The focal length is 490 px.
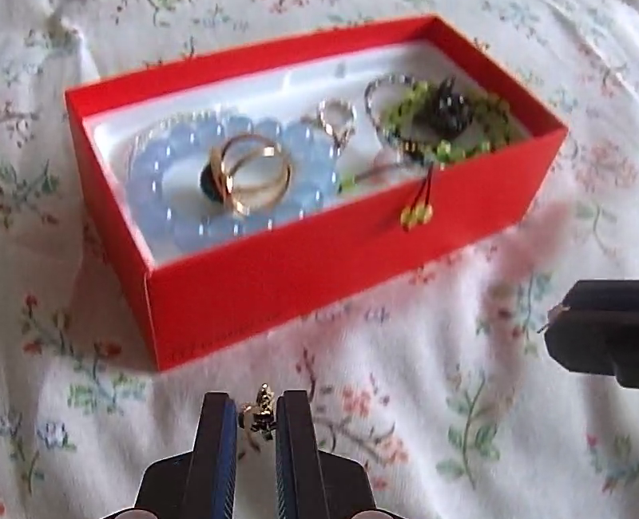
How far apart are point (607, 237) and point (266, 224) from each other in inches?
6.69

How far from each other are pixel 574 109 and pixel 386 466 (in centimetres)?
25.3

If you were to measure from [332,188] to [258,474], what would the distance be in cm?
10.1

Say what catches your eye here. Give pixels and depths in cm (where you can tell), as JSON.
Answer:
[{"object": "gold ring", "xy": [252, 180]}, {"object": "red open box", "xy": [341, 263], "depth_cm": 20.0}, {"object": "pale blue bead bracelet", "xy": [182, 223]}, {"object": "silver ring", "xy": [334, 119]}, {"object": "green bead bracelet", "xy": [454, 127]}, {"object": "small gold earring", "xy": [260, 410]}]

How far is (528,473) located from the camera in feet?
0.62

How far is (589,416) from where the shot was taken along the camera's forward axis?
203 mm

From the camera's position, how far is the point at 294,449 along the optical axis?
0.318 feet

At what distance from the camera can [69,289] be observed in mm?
200

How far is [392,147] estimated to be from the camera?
0.724 feet

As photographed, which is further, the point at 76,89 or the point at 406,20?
the point at 406,20

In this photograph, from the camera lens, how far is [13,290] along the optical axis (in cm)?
19.2

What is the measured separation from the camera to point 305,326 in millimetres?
210

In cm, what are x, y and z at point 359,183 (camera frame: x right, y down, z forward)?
(1.5, -2.8, 21.1)

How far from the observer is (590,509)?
0.598ft

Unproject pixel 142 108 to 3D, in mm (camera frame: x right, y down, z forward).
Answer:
(-68, -59, 214)

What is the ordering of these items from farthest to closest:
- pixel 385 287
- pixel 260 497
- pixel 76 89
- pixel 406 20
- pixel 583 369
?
pixel 406 20 → pixel 385 287 → pixel 76 89 → pixel 260 497 → pixel 583 369

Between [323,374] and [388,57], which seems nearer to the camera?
[323,374]

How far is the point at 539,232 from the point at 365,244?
0.11 metres
